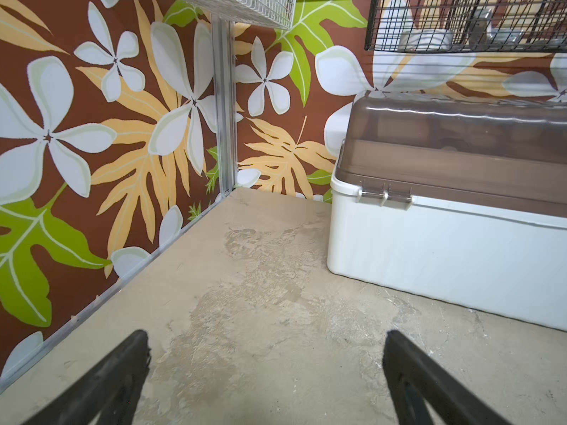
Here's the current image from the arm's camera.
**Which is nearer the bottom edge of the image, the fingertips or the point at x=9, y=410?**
The point at x=9, y=410.

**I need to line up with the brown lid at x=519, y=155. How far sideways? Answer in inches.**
Right by 9 inches.

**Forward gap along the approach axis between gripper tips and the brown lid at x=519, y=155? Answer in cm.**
15 centimetres.

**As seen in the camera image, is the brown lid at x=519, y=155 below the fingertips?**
No.

